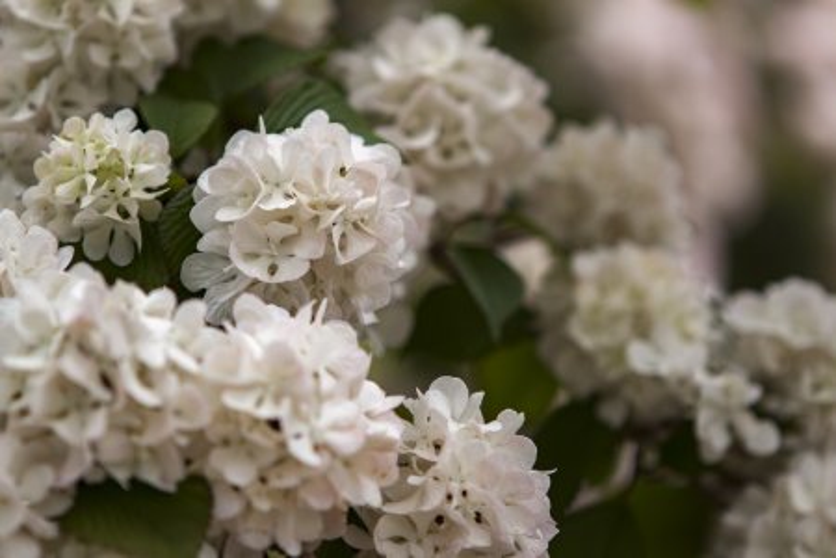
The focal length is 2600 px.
<question>Give me the range from the camera to the white blossom ball at (305, 222).</question>
<answer>75.8 cm</answer>
<question>I need to know: is the spot at (277, 209) nearer the camera than the spot at (794, 326) is?</question>
<answer>yes</answer>
<question>What's the range from the camera to the green leaf at (248, 64)?</question>
<answer>93.3 cm</answer>
<question>Depth estimate for the spot at (2, 192), please.</question>
<answer>82.3 cm</answer>
<question>Please report the distance between the lens and the spot at (582, 462).</question>
<answer>94.4 cm</answer>
